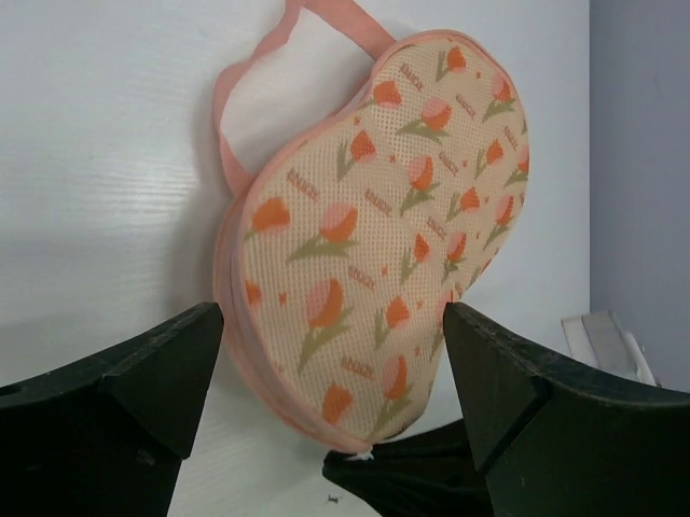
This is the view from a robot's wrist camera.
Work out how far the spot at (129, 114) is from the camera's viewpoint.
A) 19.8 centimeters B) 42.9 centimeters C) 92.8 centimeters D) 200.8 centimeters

A)

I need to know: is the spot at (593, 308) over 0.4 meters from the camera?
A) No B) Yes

B)

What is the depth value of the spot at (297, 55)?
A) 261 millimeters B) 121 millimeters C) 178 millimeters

A)

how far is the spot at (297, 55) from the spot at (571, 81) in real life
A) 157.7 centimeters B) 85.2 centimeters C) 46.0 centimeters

C)

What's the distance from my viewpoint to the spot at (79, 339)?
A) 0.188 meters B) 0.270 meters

A)

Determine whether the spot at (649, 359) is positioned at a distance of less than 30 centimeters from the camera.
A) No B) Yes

A)

